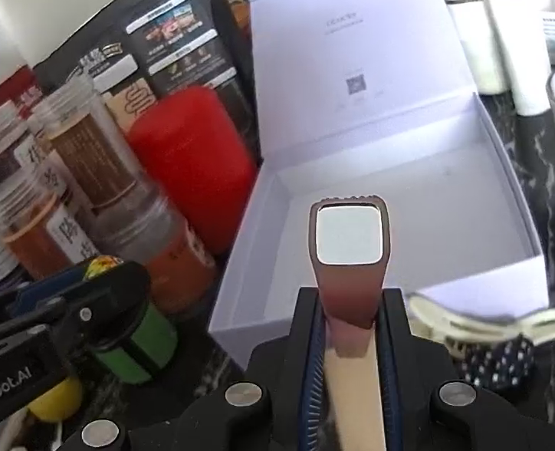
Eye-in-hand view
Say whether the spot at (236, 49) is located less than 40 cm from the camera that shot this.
No
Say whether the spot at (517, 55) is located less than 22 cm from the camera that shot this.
No
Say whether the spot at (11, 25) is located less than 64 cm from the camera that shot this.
Yes
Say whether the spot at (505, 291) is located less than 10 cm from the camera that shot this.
No
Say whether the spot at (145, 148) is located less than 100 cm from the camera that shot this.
Yes
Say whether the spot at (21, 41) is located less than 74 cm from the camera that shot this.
Yes
